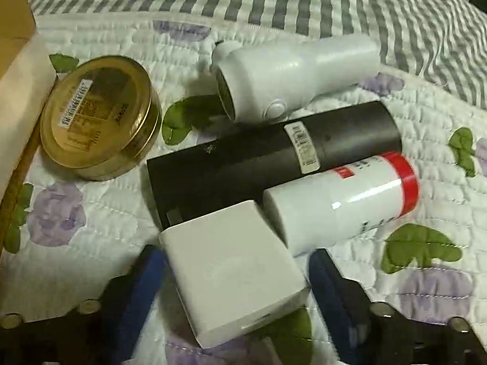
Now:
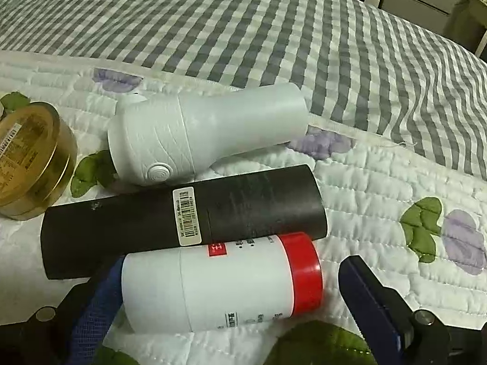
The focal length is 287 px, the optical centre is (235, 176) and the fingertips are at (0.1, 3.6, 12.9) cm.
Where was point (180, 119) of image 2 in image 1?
[292, 60]
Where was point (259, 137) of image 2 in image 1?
[347, 76]
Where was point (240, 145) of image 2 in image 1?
[333, 83]
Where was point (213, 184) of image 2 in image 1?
[314, 118]
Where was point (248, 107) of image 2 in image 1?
[338, 51]
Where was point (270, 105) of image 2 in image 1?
[353, 49]
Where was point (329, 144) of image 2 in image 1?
[387, 83]
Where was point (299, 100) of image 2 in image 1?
[372, 45]
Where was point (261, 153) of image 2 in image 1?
[339, 92]
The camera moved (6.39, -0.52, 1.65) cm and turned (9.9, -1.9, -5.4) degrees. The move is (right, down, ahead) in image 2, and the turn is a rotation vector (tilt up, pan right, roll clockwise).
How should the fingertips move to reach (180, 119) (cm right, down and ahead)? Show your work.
Same point in image 1: (292, 60)
Lens distortion: small
With the camera's turn undone = (292, 60) rotated by (-9.9, 1.9, 5.4) degrees = (307, 120)
Shift in x = 307 - 180 = 127 px
Pixels from centre = 307 - 235 = 72 px
Depth = (focal length * move right - pixels from centre * move ahead) / shift = (287 * 6.39 - 72 * 1.65) / 127 = (1833.93 - 118.8) / 127 = 1715.13 / 127 = 13.5 cm
Right of the camera = (x - centre x) * depth / focal length = (180 - 235) * 13.5 / 287 = -2.6 cm
Down from the camera = (y - centre y) * depth / focal length = (119 - 176) * 13.5 / 287 = -2.7 cm
From the fingertips = (right, down, depth) - fingertips = (-2.6, -2.7, 13.5) - (0.1, 3.6, 12.9) = (-2.7, -6.3, 0.6) cm
Between the fingers? no
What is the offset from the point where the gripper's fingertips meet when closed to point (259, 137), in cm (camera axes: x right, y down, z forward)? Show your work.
Same point in image 1: (347, 76)
Lens distortion: too large to triangulate
Estimated depth: about 14.7 cm
Right of the camera = (x - centre x) * depth / focal length = (259 - 235) * 14.7 / 287 = 1.2 cm
Down from the camera = (y - centre y) * depth / focal length = (137 - 176) * 14.7 / 287 = -2.0 cm
From the fingertips = (right, down, depth) - fingertips = (1.2, -2.0, 14.7) - (0.1, 3.6, 12.9) = (1.1, -5.6, 1.8) cm
Between the fingers? no
